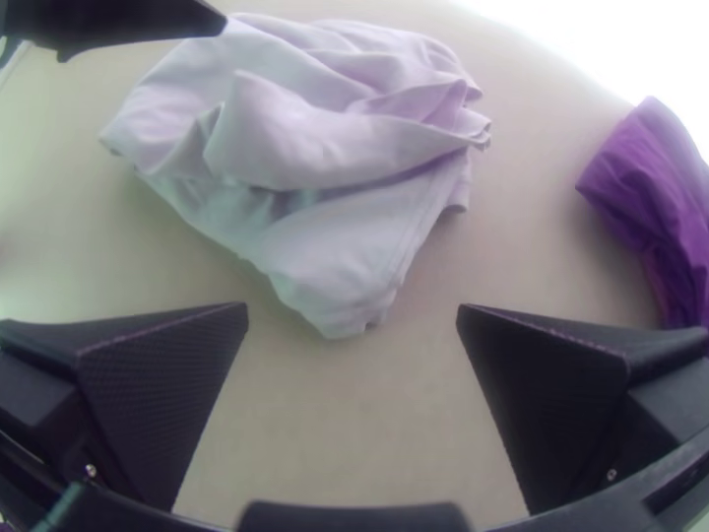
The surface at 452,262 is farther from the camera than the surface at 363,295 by 2.0in.
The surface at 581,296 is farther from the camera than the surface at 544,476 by 7.0in.
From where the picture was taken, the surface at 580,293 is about 9.4in away.
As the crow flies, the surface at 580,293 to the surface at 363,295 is 7.4in.
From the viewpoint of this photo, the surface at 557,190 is 9.8in away.
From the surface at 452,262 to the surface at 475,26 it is 10.0in.
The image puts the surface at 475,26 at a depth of 10.7in.
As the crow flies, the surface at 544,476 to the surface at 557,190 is 10.1in.
